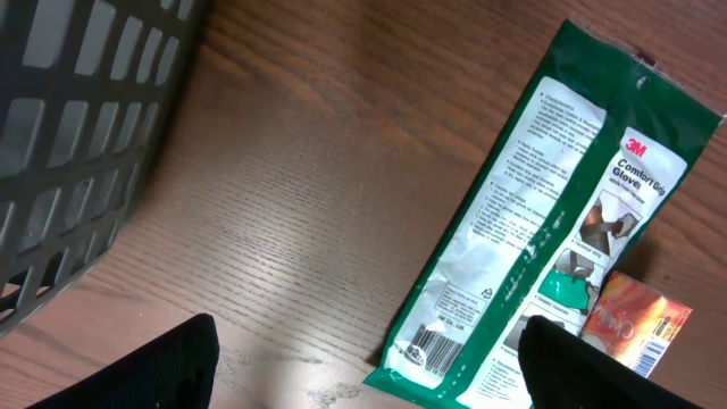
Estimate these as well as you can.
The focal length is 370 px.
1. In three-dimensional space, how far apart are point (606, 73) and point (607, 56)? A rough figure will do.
12 mm
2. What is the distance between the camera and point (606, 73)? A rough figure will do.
251 mm
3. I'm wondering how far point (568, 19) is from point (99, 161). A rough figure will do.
290 mm
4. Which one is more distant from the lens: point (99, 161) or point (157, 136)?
point (157, 136)
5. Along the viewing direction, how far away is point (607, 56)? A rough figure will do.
251 mm
